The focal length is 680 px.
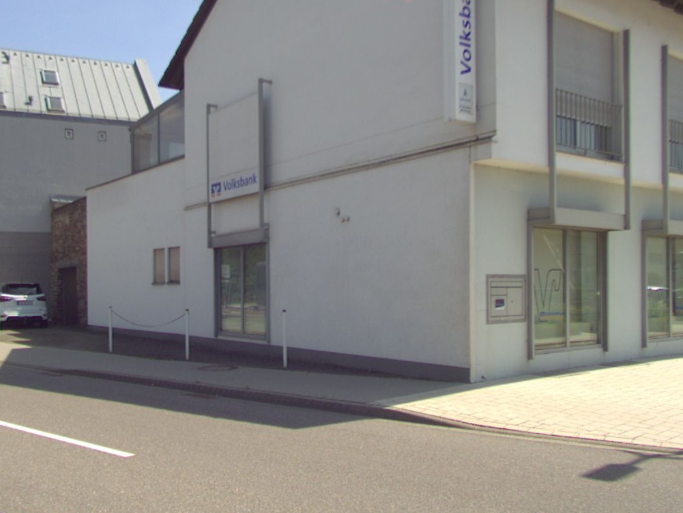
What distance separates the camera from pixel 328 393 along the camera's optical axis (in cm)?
920

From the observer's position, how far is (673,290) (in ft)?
49.2

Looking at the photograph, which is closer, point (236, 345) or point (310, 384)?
point (310, 384)

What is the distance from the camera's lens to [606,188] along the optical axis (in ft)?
40.3

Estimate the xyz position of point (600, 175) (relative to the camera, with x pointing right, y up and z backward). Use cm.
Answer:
(400, 123, -1154)

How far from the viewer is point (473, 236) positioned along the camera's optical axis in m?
9.83

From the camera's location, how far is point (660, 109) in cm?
1281

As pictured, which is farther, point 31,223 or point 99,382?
point 31,223

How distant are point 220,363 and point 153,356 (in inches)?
84.6

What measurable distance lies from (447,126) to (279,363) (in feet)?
17.8

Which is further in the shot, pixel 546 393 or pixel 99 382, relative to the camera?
pixel 99 382

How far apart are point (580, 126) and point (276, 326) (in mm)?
6244

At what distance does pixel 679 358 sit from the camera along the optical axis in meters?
13.2

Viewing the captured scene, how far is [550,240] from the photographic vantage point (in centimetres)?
1211

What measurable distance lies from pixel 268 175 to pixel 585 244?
5909mm

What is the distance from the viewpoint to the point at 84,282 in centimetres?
2319

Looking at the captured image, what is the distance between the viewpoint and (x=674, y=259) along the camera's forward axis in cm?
1392

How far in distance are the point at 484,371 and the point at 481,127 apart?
3302 millimetres

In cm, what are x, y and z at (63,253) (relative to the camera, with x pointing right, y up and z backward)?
(-1071, 15, -2505)

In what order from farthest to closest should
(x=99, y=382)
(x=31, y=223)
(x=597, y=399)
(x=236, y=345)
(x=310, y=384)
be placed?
1. (x=31, y=223)
2. (x=236, y=345)
3. (x=99, y=382)
4. (x=310, y=384)
5. (x=597, y=399)

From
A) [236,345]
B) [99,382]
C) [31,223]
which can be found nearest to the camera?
[99,382]

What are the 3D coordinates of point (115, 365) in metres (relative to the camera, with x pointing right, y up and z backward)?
(-4.42, -2.07, -12.80)

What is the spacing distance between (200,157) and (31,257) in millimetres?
14253
